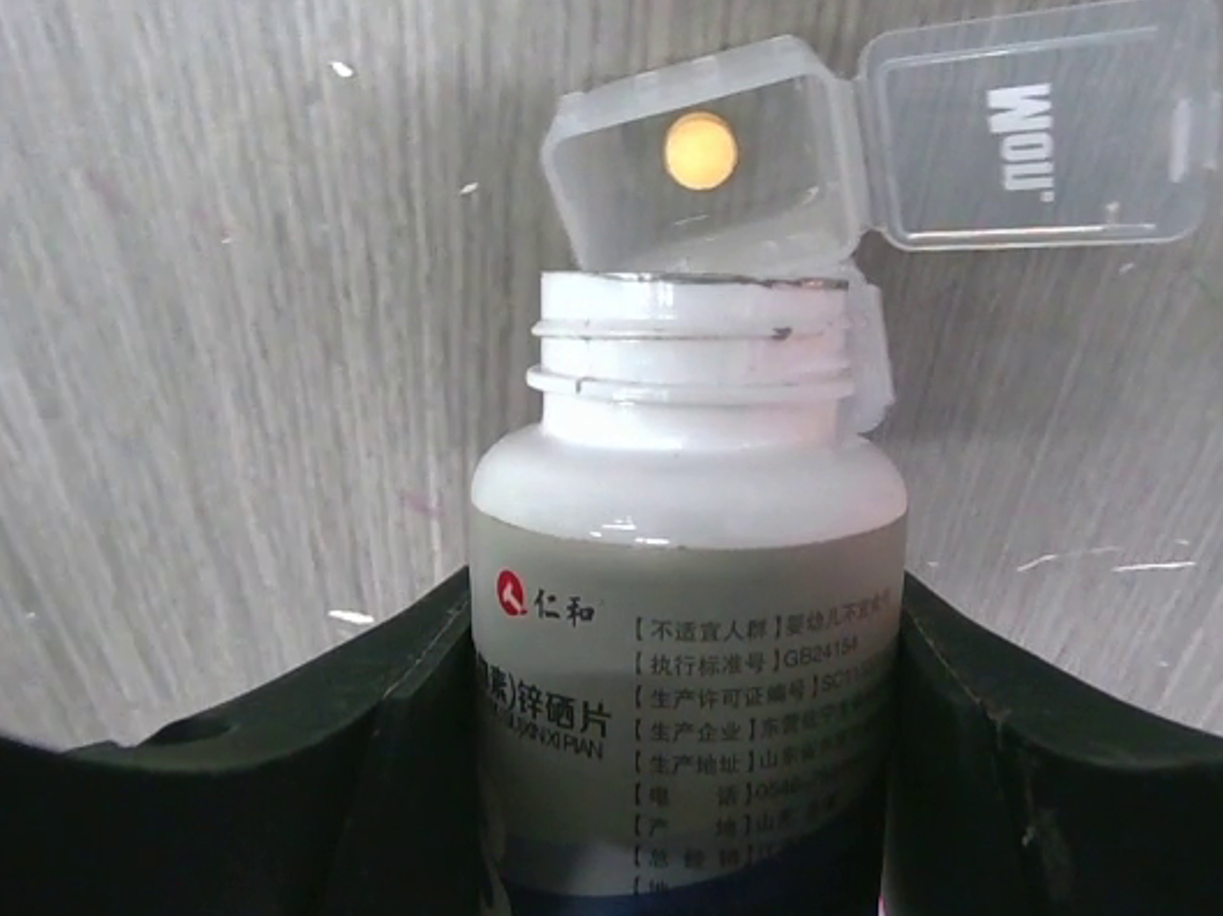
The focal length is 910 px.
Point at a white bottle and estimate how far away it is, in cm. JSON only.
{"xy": [690, 540], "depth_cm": 8.5}
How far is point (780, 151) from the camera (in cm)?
13.5
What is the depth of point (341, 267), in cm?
14.5
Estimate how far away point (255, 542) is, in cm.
17.7
